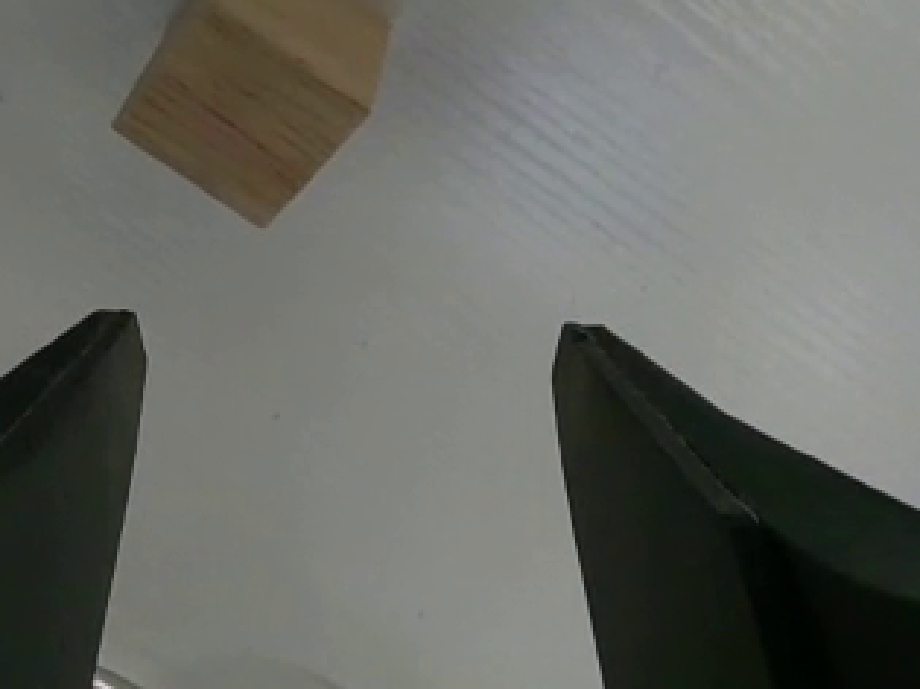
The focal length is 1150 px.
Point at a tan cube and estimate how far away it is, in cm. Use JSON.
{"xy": [258, 83], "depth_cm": 16.7}
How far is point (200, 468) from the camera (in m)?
0.26
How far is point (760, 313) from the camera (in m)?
0.21
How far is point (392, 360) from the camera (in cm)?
23.3
